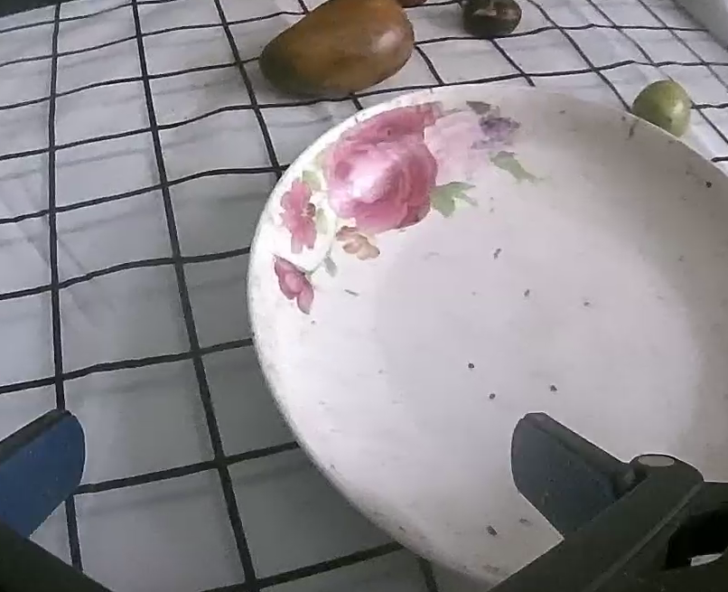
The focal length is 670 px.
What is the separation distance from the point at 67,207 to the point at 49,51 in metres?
0.124

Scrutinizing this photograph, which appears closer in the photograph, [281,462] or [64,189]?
[281,462]

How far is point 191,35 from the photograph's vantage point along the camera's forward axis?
32.2 centimetres

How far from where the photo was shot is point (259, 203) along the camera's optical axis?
0.252m

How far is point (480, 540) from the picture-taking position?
0.554 ft

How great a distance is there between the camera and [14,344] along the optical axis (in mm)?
203

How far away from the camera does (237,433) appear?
194 millimetres

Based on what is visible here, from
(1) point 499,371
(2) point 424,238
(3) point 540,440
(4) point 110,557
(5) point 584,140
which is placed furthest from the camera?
(5) point 584,140

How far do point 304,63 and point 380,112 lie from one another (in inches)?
2.20

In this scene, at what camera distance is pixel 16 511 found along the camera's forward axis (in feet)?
0.346

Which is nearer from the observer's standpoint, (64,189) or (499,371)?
(499,371)

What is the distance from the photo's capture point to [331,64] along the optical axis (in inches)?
10.93

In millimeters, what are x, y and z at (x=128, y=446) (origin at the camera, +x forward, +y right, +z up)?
(188, -69, -45)

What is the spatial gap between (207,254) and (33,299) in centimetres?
6.5

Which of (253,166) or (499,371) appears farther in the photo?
(253,166)

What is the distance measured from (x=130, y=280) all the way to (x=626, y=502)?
7.29 inches

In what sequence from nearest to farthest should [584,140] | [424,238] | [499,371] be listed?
[499,371], [424,238], [584,140]

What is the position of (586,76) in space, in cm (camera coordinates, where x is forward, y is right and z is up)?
(33.0, 12.0, 11.4)

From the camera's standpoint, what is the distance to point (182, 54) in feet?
1.022

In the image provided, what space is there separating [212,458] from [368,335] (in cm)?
6.2

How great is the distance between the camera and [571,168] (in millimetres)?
264

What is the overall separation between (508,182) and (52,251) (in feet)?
0.586

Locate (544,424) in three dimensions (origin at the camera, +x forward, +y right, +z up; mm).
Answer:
(131, 37, -26)
